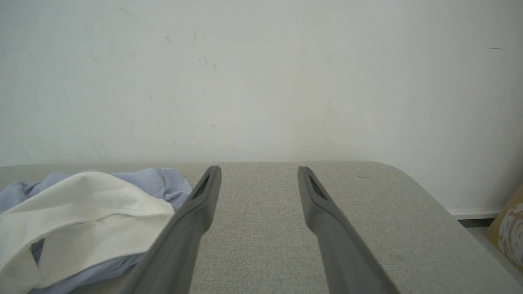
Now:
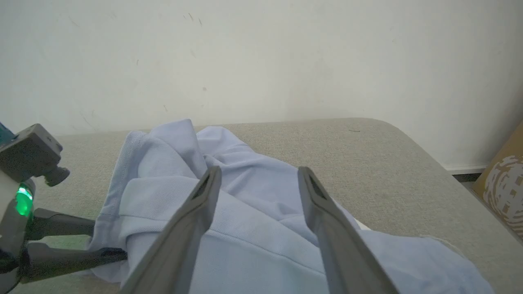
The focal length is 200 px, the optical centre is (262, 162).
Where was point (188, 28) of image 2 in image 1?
[203, 71]
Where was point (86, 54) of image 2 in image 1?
[103, 89]
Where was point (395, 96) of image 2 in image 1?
[402, 140]
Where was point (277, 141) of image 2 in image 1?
[284, 186]
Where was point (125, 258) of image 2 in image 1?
out of view
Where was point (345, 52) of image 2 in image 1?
[352, 98]
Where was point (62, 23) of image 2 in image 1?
[83, 59]
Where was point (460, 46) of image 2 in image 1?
[465, 95]
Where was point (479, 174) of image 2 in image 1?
[492, 220]
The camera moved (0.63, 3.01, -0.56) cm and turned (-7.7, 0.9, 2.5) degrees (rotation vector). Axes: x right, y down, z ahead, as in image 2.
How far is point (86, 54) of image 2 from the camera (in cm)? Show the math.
Match in image 1: (103, 89)
Lens distortion: too large to triangulate
Depth by eye: about 48.4 cm
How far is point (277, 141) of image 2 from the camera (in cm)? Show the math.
Match in image 1: (284, 186)
Lens distortion: small
Corrected for the turn = (284, 186) rotated by (7.7, -0.9, -2.5) degrees = (281, 158)
Disparity in y = 158 - 141 = 17 px
Pixels from centre = 158 - 162 = -4 px
Depth = (focal length * move down - pixels from centre * move ahead) / disparity = (200 * 3.01 - (-4) * (-0.56)) / 17 = (602 - 2.24) / 17 = 599.76 / 17 = 35.3 cm
